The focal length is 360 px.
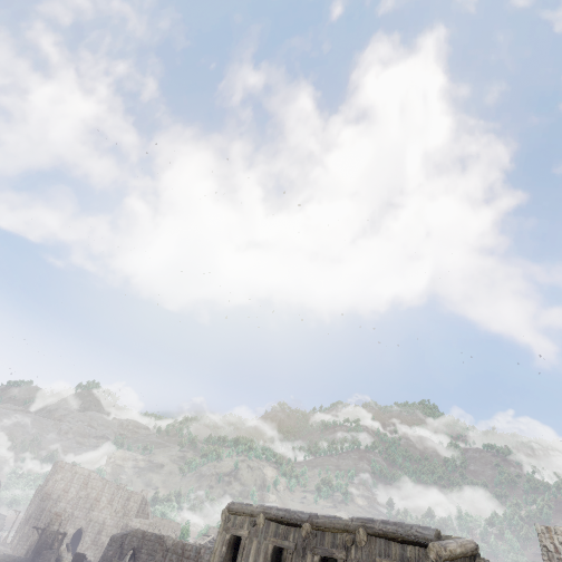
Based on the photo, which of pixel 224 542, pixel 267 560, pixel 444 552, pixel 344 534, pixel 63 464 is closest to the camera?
pixel 444 552

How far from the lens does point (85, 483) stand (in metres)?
62.6

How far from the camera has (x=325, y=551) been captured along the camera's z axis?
39.4 feet

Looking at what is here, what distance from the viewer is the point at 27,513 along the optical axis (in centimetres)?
6268

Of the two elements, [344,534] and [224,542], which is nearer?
[344,534]

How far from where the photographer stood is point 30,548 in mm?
48349

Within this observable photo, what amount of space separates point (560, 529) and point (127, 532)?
160ft

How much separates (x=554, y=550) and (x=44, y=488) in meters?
73.0

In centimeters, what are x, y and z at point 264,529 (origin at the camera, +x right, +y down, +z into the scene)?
(-74, 942, 1396)

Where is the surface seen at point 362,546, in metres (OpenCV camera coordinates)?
(2.34, 8.07, 11.40)

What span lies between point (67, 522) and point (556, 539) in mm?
59310

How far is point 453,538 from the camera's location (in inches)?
471

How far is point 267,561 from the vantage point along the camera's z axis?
13.1 meters

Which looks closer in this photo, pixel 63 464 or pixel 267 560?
pixel 267 560

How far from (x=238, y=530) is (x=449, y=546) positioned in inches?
315

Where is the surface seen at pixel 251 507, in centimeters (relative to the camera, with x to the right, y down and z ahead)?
(-132, 919, 1479)

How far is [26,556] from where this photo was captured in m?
47.8

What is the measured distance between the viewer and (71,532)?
59.4 m

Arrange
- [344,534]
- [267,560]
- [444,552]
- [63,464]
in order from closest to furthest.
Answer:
[444,552], [344,534], [267,560], [63,464]

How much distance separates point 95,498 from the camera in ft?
207

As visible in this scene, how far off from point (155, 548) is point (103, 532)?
2008 centimetres

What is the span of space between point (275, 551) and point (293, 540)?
966mm
